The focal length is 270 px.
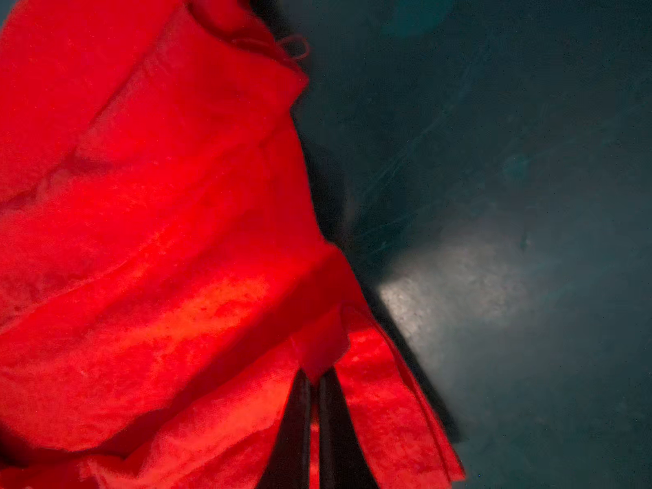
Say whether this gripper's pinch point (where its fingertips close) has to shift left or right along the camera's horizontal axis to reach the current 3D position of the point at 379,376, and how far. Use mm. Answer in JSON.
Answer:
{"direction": "right", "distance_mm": 31}

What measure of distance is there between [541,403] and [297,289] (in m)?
0.10

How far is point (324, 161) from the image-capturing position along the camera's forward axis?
0.10m

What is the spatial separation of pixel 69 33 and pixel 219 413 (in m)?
0.16

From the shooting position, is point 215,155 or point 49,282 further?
point 49,282

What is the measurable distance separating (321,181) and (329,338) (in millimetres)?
56

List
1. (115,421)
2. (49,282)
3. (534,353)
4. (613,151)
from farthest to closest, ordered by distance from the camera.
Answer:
(115,421)
(49,282)
(534,353)
(613,151)

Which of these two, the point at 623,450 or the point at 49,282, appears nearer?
the point at 623,450

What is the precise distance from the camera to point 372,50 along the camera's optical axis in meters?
0.08

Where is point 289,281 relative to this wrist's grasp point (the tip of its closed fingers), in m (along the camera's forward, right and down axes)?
(0.017, -0.006, -0.033)

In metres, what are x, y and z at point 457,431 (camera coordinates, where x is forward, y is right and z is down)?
(0.127, 0.056, 0.075)

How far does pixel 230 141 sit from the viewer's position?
0.303 feet

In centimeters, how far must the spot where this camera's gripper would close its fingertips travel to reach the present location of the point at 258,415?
5.0

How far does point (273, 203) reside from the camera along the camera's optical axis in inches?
4.01

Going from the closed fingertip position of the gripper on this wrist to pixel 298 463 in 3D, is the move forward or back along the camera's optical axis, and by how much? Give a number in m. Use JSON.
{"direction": "back", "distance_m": 0.036}

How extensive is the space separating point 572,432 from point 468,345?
0.05 meters

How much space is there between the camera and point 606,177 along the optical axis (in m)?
0.08

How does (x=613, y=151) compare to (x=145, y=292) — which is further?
(x=145, y=292)

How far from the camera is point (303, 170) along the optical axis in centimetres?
9.6

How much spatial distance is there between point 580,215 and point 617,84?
0.03 meters

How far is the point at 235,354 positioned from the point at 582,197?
14.1 cm

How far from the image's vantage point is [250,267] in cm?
11.1

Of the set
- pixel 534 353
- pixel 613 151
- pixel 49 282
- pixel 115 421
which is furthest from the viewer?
pixel 115 421

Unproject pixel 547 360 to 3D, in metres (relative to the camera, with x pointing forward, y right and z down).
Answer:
(0.107, 0.079, 0.039)

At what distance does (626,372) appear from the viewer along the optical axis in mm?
104

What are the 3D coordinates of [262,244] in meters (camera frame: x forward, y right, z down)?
(0.108, -0.026, 0.000)

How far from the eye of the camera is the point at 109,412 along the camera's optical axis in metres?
0.17
